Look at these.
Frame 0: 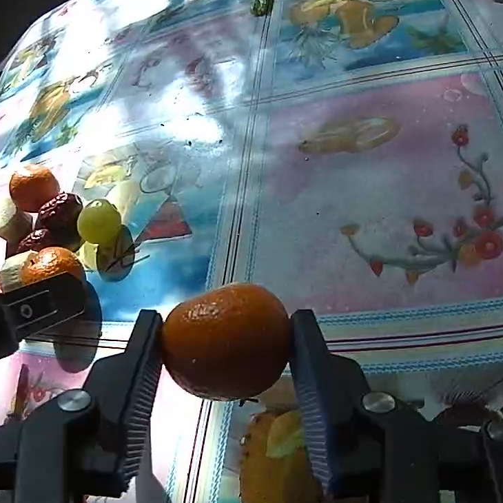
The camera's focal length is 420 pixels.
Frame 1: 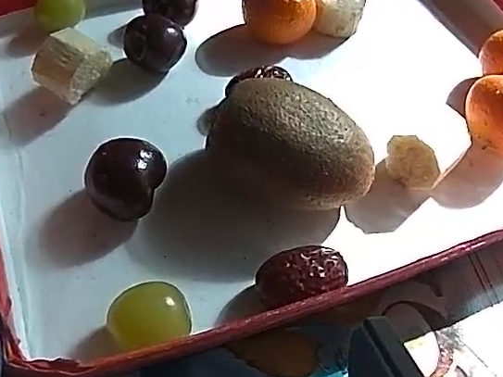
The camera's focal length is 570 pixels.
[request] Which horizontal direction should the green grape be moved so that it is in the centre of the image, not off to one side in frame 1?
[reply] right
